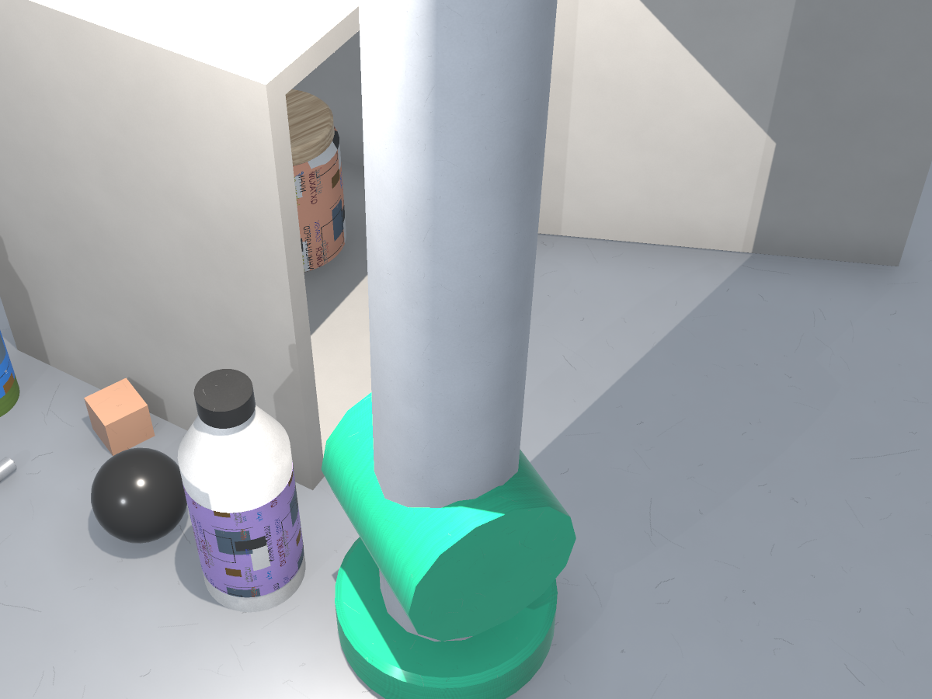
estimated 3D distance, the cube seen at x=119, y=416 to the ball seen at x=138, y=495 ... 8.6 cm
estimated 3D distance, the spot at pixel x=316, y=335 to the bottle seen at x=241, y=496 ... 23.3 cm
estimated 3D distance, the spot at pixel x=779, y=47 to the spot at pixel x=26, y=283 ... 50.8 cm
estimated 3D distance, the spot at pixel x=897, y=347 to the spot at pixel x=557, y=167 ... 26.9 cm
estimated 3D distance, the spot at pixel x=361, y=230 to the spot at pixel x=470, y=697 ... 39.8 cm
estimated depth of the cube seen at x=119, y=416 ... 85.1 cm
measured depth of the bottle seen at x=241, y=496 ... 71.0 cm
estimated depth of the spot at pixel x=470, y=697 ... 72.6 cm
